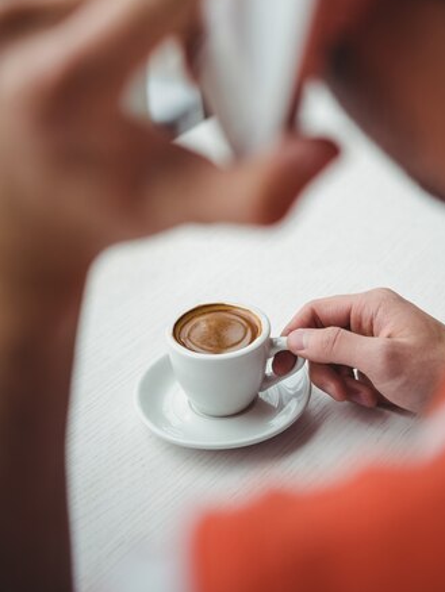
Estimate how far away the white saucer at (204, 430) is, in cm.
65.4
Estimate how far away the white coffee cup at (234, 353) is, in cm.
63.6
